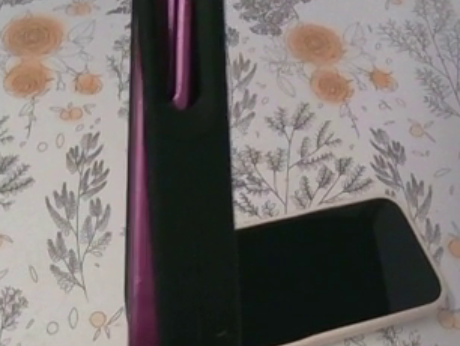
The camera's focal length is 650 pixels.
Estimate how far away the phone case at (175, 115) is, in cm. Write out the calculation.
Real span ≈ 1.2 cm
Edge pixels: (130, 117), (225, 114)
Span in pixels = √((225 − 130)² + (117 − 114)²) = 95 px
Depth = focal length × real span / span in pixels = 650 × 1.2 / 95 = 8.2 cm
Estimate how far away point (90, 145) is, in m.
0.39
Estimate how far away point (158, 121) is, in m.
0.08
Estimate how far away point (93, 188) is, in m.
0.37
